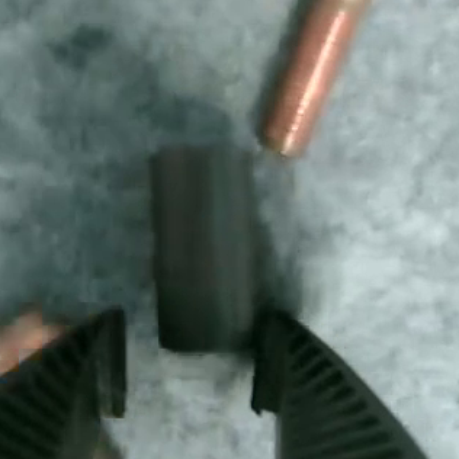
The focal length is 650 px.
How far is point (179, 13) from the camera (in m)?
0.12
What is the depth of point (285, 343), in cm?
11.2
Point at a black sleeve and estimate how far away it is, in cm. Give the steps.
Location: (201, 244)
Edges: (204, 146), (211, 352)
Span in pixels = sqrt((211 - 204)^2 + (352 - 146)^2) = 206 px
Real span: about 3.7 cm
Distance from the camera = focal length * real span / span in pixels = 650 * 3.7 / 206 = 11.7 cm
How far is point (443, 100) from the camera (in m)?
0.12
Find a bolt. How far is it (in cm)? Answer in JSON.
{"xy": [331, 21], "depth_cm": 11.7}
